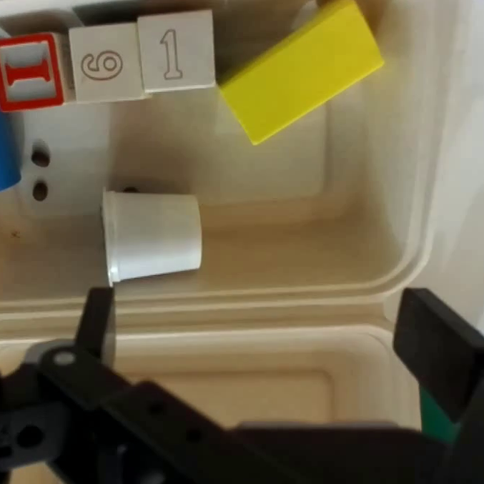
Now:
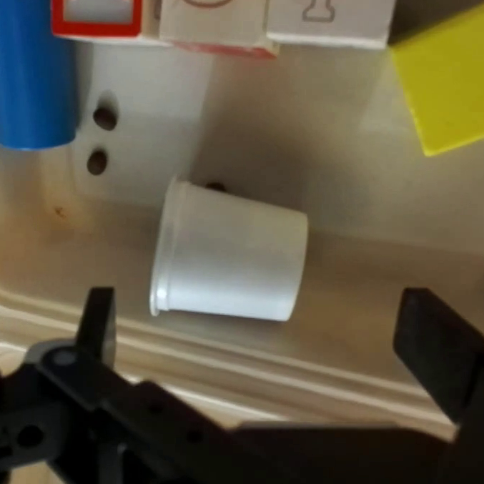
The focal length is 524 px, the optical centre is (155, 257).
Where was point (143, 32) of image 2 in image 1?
[65, 101]
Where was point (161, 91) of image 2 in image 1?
[77, 133]
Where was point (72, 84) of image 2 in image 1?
[12, 139]
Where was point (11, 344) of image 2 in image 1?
[4, 341]
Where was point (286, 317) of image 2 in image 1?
[198, 265]
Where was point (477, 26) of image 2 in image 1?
[261, 70]
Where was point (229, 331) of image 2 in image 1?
[163, 285]
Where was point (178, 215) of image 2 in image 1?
[114, 214]
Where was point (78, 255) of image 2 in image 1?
[39, 262]
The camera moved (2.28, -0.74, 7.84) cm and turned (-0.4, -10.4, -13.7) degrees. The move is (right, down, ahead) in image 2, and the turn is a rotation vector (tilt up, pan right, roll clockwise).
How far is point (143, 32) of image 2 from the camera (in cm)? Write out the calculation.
In image 1: (65, 101)
Lens distortion: small
Without the rotation = (65, 101) rotated by (0.4, 10.4, 13.7) degrees = (200, 93)
Disparity in y = 93 - 32 = 61 px
Pixels from centre = 93 - 257 = -164 px
Depth = (focal length * move down - pixels from centre * move ahead) / disparity = (524 * (-0.74) - (-164) * 7.84) / 61 = (-387.76 - (-1285.76)) / 61 = 898 / 61 = 14.7 cm
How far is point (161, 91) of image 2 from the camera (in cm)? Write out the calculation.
In image 1: (77, 133)
Lens distortion: small
Without the rotation = (77, 133) rotated by (0.4, 10.4, 13.7) degrees = (204, 126)
Disparity in x = 204 - 161 = 43 px
Pixels from centre = 204 - 155 = 49 px
Depth = (focal length * move right - pixels from centre * move ahead) / disparity = (524 * 2.28 - 49 * 7.84) / 43 = (1194.72 - 384.16) / 43 = 810.56 / 43 = 18.9 cm
